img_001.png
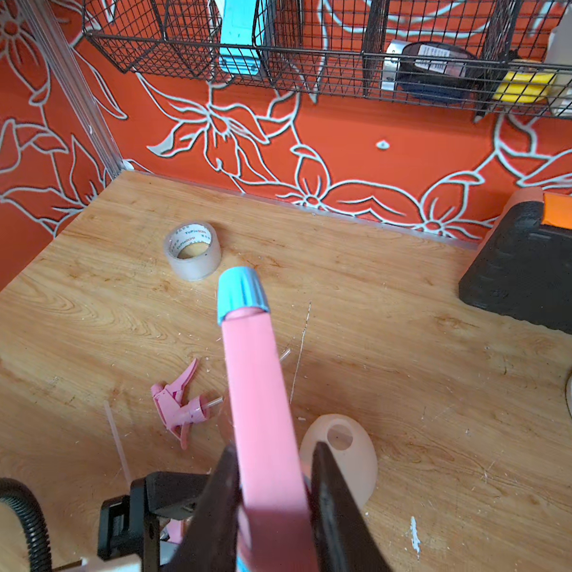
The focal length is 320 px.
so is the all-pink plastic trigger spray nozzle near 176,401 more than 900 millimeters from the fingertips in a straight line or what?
Nope

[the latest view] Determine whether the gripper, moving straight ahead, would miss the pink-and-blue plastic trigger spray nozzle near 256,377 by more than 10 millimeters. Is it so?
Yep

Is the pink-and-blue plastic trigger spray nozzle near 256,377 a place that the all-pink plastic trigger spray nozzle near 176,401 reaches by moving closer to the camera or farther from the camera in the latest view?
Closer

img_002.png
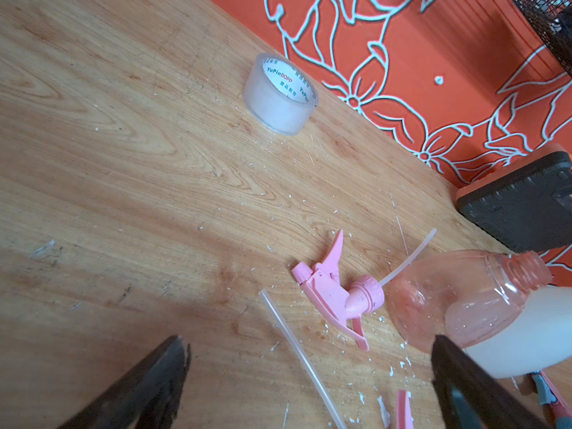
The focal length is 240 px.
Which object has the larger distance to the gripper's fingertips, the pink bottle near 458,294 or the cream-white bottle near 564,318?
The cream-white bottle

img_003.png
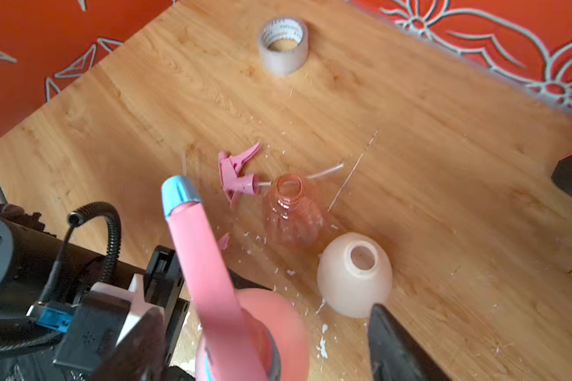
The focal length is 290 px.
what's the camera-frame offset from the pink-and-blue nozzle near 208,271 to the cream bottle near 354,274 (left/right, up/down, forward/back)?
99 millimeters right; 58 millimeters down; 151 millimeters forward

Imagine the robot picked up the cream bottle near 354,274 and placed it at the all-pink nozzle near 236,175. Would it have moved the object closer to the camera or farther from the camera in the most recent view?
Farther

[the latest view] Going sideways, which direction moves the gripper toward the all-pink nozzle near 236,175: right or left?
Left

